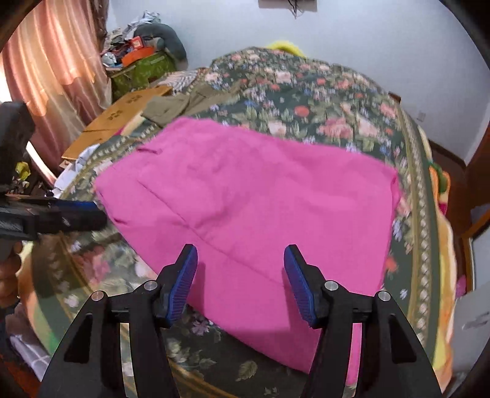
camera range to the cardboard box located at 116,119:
23 inches.
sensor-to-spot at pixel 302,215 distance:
7 inches.
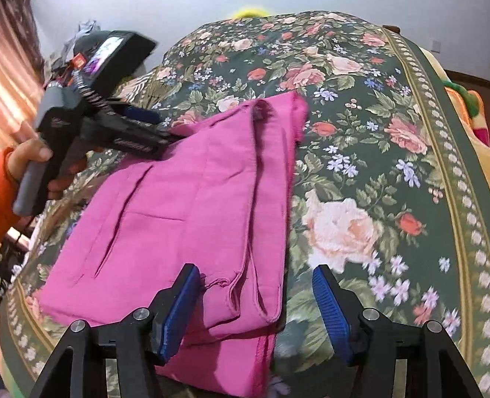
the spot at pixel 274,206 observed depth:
6 inches.
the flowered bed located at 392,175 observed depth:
6 inches.
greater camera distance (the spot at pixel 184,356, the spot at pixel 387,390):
The spot at pixel 184,356.
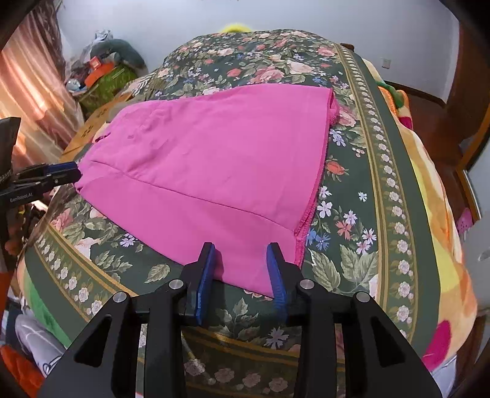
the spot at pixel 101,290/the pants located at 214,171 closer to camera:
The spot at pixel 101,290.
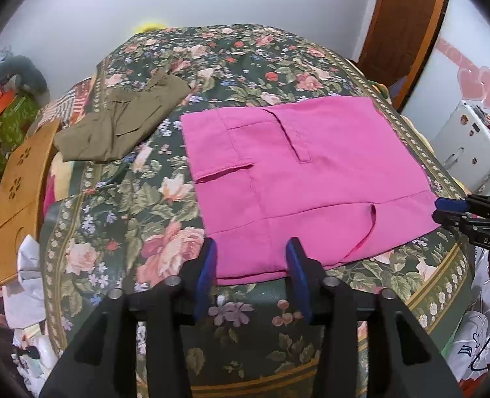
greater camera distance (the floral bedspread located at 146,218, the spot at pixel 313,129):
The spot at pixel 313,129.
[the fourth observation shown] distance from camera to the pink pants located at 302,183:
6 inches.
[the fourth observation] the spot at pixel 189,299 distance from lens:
3 inches.
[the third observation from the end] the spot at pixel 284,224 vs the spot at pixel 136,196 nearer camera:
The spot at pixel 284,224.
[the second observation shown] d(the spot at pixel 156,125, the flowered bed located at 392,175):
11 inches.
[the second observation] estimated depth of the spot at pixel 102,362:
2 inches.
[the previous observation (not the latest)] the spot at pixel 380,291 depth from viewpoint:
4 inches.
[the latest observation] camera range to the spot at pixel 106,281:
7 inches.
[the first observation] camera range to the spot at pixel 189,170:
8 inches.
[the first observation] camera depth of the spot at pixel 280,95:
13 inches.
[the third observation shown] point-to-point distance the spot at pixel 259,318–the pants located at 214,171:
5 inches.
